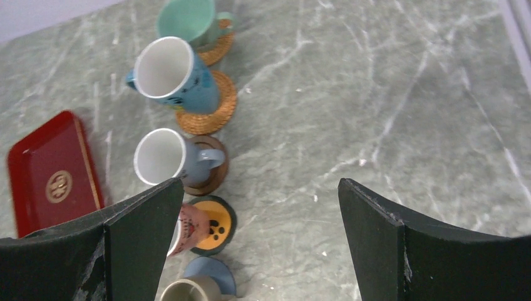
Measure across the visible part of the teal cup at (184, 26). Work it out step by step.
True size ≈ 11.4 cm
Opposite edges: (156, 26), (233, 26)
Apparent size = 233 - 156 = 77 px
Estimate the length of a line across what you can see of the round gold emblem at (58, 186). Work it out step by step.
True size ≈ 5.7 cm
Opposite edges: (51, 201), (66, 171)
Apparent size = sqrt((66 - 51)^2 + (201 - 171)^2) = 34 px
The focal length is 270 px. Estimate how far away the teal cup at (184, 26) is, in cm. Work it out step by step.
Distance from the camera = focal length * true size / apparent size = 270 * 11.4 / 77 = 40.0 cm
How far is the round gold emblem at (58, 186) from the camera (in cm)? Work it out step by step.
Distance from the camera = focal length * true size / apparent size = 270 * 5.7 / 34 = 45.3 cm
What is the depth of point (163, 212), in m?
0.125
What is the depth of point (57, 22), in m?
0.580
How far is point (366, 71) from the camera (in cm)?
36.9
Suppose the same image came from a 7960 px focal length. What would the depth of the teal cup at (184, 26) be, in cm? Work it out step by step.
Distance from the camera = focal length * true size / apparent size = 7960 * 11.4 / 77 = 1178.5 cm
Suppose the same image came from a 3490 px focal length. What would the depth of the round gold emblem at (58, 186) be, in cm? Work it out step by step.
Distance from the camera = focal length * true size / apparent size = 3490 * 5.7 / 34 = 585.1 cm
